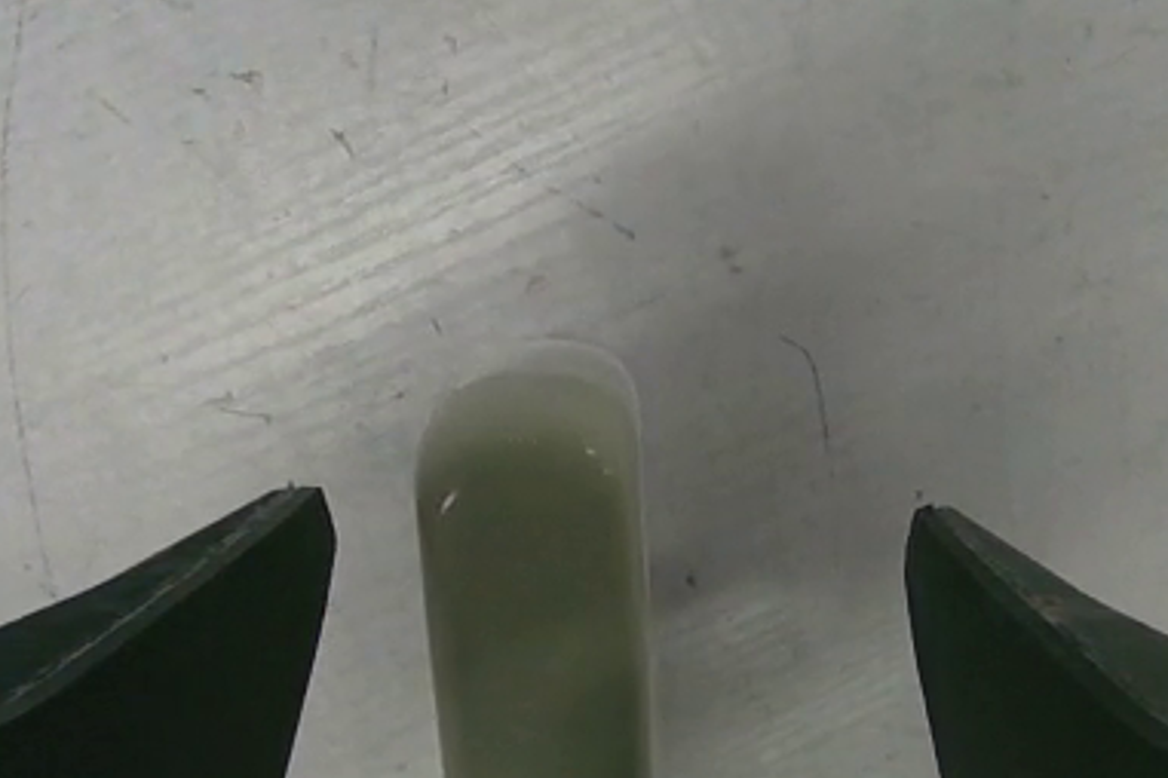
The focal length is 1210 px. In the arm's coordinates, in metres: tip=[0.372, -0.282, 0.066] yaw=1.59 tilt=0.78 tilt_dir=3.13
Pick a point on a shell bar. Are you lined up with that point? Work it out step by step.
Shell bar: at (544, 715)
Spot straight below the gripper: (612, 528)
Gap right in the picture ≈ -0.009 m
Gap up in the picture ≈ -0.025 m
Picture right, in the arm's axes = (cos(yaw), sin(yaw)) = (cos(1.59), sin(1.59)) = (-0.019, 1.000)
Picture up, in the arm's axes = (-sin(yaw), cos(yaw)) = (-1.000, -0.019)
Move = gap right × picture right + gap up × picture up = -0.009 × (-0.019, 1.000) + (-0.025) × (-1.000, -0.019) = (0.025, -0.009) m
Goal = tip + move = (0.372, -0.282) + (0.025, -0.009) = (0.397, -0.291) m
Length of the move = √(0.025² + (-0.009)²) = 0.027 m
Lined up (within 0.02 m)? 0.027 ≥ 0.02, so no
